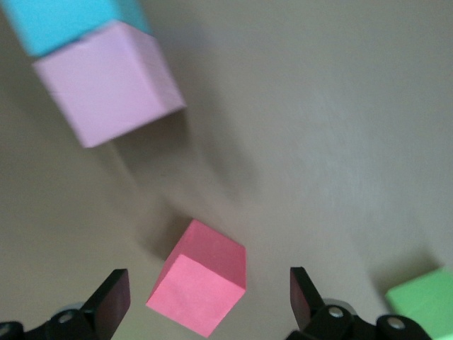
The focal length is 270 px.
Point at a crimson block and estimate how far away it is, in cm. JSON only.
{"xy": [198, 282], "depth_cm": 19.9}
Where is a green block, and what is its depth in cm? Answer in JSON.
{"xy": [424, 303], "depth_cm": 24.2}
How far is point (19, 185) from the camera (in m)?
0.26
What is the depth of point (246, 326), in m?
0.29
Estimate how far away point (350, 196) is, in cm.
24.6
